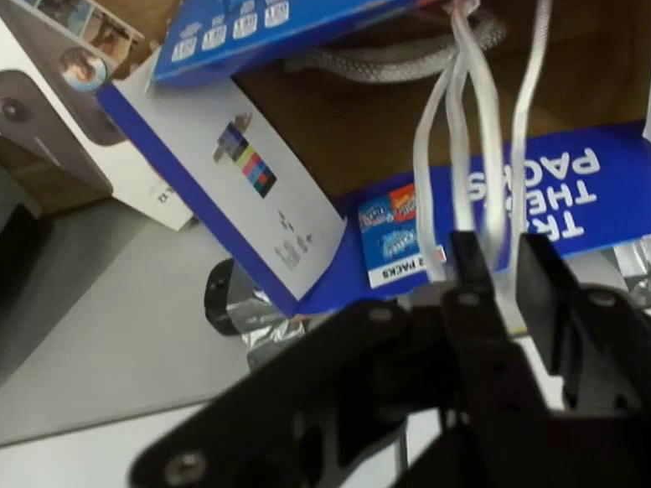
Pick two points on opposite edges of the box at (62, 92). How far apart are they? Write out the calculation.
Actual size ≈ 12.2 cm
Endpoints: (30, 150), (108, 12)
Apparent size = √((108 − 30)² + (150 − 12)²) = 159 px
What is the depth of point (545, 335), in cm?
14.2
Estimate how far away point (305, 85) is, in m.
0.452
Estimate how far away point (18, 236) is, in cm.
54.7
